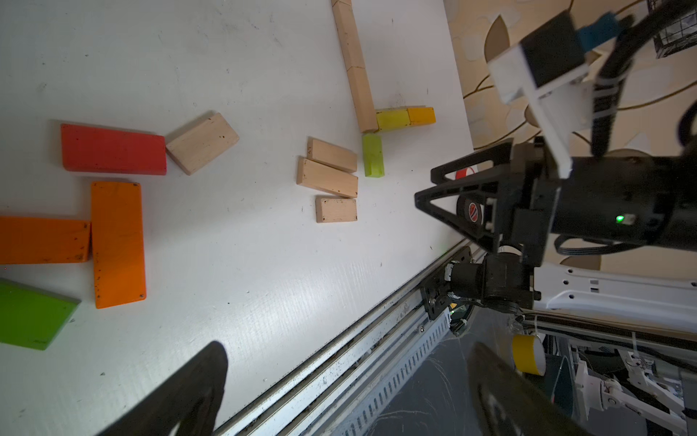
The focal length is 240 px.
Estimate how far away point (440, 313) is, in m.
0.46
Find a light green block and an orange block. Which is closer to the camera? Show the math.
Light green block: pixel (374, 164), depth ≈ 37.3 cm
Orange block: pixel (117, 205), depth ≈ 18.6 cm
Comparison: 18.6 < 37.3
Closer: orange block
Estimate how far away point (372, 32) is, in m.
0.42
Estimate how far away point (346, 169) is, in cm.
34.3
